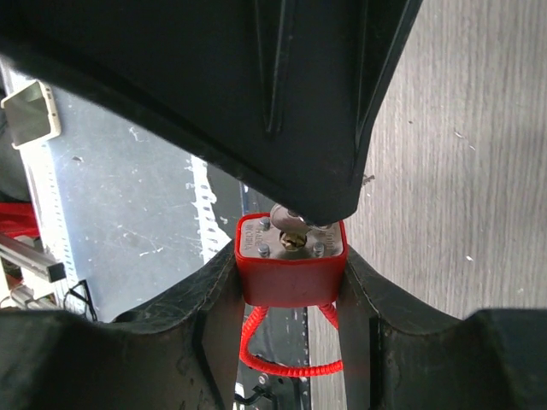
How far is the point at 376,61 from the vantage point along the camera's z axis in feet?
0.231

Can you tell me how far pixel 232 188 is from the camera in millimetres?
345

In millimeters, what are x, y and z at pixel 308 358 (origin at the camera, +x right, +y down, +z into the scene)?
(33, 142, 339)

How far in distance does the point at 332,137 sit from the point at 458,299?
207 mm

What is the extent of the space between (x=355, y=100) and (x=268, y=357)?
0.344m

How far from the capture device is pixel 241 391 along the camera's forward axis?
39.7cm

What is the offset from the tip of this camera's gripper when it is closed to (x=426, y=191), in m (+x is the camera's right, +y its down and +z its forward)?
(0.092, -0.026, 0.085)

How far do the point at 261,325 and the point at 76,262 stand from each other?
398 mm

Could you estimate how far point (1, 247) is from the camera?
77.7 cm

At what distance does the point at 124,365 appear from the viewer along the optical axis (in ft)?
0.163

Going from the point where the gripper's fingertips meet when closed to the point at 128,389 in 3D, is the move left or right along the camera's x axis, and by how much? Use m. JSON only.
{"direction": "left", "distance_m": 0.027}

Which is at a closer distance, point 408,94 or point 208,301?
point 208,301

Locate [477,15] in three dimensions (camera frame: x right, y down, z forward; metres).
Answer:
(0.112, -0.104, 0.194)

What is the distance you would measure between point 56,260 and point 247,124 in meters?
0.709

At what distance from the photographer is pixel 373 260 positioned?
27.2 cm

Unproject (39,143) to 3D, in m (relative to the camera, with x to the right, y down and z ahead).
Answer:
(-0.345, -0.092, 0.569)

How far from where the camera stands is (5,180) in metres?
0.798

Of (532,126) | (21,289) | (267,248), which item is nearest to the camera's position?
(267,248)

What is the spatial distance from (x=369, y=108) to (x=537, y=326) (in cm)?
5.6

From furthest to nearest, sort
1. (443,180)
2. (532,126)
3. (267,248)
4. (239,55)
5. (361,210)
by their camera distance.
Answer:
1. (361,210)
2. (443,180)
3. (532,126)
4. (267,248)
5. (239,55)

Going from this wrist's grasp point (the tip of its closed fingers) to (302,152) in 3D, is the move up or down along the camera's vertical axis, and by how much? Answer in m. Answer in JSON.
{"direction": "up", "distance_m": 0.028}

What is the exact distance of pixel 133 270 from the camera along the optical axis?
1.653 ft

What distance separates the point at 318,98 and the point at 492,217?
188 mm

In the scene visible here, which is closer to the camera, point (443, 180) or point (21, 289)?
point (443, 180)

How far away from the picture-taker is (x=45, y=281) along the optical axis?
2.166ft

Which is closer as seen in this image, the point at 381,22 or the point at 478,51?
the point at 381,22

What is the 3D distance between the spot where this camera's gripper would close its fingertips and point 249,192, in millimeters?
193
